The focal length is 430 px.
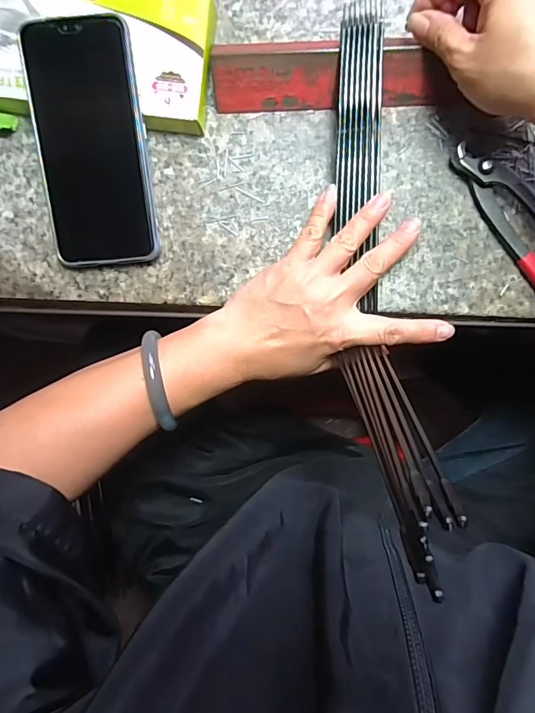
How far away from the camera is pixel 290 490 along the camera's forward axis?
0.327 m

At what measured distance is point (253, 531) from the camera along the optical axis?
0.275 m

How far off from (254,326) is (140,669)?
19.5cm

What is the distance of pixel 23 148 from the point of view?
1.100 ft

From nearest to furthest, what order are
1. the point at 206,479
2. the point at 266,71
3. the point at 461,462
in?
the point at 266,71, the point at 206,479, the point at 461,462

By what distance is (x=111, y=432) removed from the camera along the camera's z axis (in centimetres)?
27.6

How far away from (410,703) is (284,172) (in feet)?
1.072

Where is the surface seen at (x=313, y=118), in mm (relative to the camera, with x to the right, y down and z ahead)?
(36, -179, 324)

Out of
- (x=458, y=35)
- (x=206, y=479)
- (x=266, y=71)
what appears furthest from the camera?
(x=206, y=479)

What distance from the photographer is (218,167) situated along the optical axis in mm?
327

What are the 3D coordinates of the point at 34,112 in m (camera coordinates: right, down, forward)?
(-0.160, -0.168, 0.308)

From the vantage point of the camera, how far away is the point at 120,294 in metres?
0.329

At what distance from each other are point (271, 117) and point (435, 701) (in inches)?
14.51

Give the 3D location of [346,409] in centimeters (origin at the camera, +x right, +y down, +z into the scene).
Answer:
(20.4, 13.6, 108.2)

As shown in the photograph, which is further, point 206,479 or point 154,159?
point 206,479

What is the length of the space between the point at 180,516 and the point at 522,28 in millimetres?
467

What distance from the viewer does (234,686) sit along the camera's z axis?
194 millimetres

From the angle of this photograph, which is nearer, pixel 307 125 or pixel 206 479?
pixel 307 125

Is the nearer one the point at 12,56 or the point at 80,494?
the point at 80,494

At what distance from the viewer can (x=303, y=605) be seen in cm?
23.9

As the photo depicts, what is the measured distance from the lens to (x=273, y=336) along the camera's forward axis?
0.957 feet

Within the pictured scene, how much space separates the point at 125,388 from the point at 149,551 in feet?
0.848

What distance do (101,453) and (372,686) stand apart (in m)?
0.197
